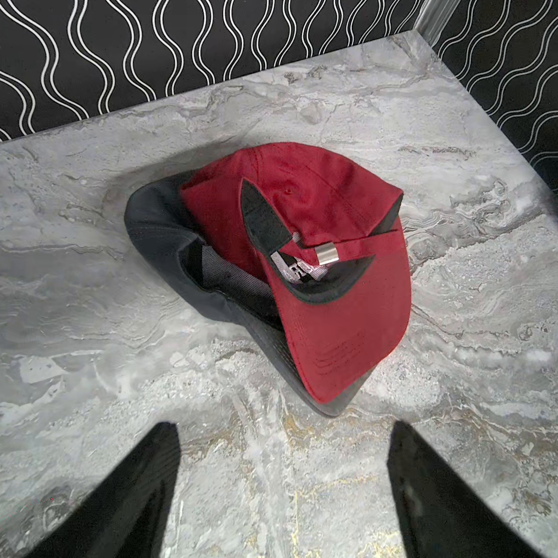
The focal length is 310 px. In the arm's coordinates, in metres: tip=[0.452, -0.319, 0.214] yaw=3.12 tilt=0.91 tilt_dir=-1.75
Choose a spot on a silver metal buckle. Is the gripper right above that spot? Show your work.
Silver metal buckle: at (325, 255)
Where the gripper would land: (240, 425)
Error right in the image: about 0.072 m
Error up in the image: about 0.142 m
Image right, in the arm's axes = (cos(yaw), sin(yaw)) = (cos(3.12), sin(3.12)) = (-1.000, 0.022)
Image up, in the arm's axes = (-sin(yaw), cos(yaw)) = (-0.022, -1.000)
Move = error right * image right + error up * image up = 0.072 * (-1.000, 0.022) + 0.142 * (-0.022, -1.000) = (-0.075, -0.140) m
New position = tip + move = (0.452, -0.319) + (-0.075, -0.140) = (0.377, -0.459) m
Length of the move = sqrt((-0.075)^2 + (-0.140)^2) = 0.159 m
Lined up (within 0.02 m)? 0.159 >= 0.02, so no
